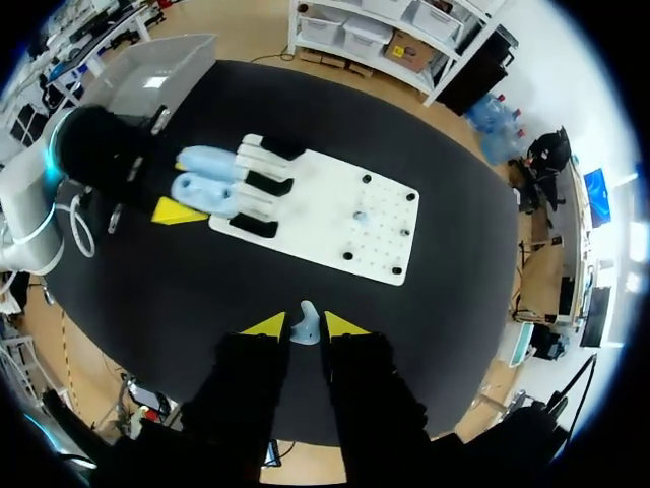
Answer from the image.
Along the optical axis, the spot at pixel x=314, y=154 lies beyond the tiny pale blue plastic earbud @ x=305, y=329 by 210 millimeters.
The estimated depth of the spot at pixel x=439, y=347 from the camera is 303 millimeters.
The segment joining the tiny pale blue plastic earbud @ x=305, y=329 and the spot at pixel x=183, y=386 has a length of 324 millimeters.
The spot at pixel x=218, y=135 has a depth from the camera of 303 millimeters.
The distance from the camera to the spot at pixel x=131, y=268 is 255 millimeters.
